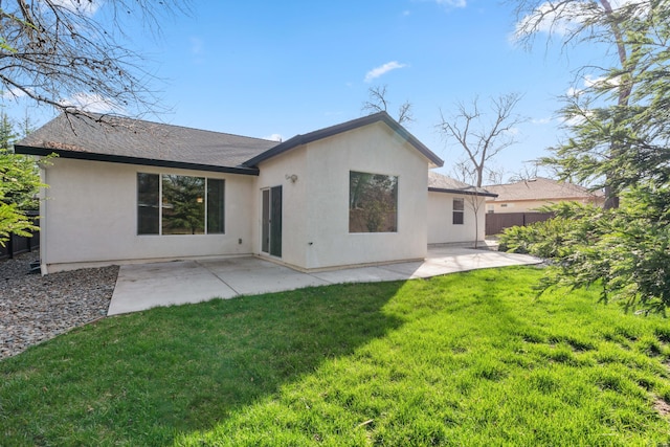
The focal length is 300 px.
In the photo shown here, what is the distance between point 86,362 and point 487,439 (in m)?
3.69

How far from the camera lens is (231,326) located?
4.08m

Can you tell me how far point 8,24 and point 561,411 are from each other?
7.72 m

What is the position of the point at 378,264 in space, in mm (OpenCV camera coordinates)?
(1284, 1206, 8953)

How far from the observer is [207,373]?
2.92m

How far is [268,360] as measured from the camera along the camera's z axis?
316 cm

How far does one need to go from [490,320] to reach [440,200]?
446 inches

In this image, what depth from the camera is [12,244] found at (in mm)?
9852

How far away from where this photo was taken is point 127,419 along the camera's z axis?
2273mm

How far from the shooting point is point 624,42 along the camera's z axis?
2398mm

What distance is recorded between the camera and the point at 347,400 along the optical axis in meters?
2.49

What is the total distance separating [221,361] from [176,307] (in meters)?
2.15

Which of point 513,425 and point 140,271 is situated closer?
point 513,425

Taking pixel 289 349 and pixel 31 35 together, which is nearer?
pixel 289 349

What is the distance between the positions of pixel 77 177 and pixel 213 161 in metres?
3.35

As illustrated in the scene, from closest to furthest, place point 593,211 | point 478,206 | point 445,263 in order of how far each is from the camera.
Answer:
point 593,211 < point 445,263 < point 478,206

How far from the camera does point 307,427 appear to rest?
2.19m

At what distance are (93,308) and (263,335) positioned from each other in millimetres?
3195

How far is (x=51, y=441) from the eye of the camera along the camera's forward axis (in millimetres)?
2051

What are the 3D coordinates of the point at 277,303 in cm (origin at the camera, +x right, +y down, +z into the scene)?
(-96, 133, 508)

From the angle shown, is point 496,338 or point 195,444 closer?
point 195,444

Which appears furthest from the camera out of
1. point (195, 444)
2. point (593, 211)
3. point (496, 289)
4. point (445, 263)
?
point (445, 263)

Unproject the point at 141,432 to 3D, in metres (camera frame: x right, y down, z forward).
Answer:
(-1.36, 1.47, 2.13)
